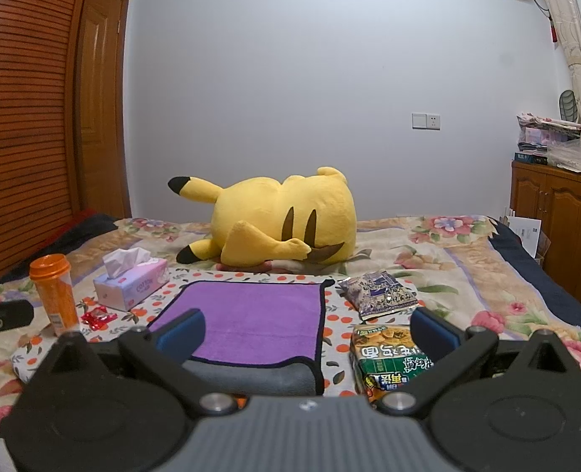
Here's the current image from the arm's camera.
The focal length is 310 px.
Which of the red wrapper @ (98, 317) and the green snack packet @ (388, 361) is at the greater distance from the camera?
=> red wrapper
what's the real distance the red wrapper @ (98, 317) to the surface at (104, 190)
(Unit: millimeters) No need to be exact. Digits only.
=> 1597
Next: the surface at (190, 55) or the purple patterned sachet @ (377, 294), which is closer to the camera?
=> purple patterned sachet @ (377, 294)
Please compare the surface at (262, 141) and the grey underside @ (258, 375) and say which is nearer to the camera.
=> grey underside @ (258, 375)
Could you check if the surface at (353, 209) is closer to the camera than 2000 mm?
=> yes
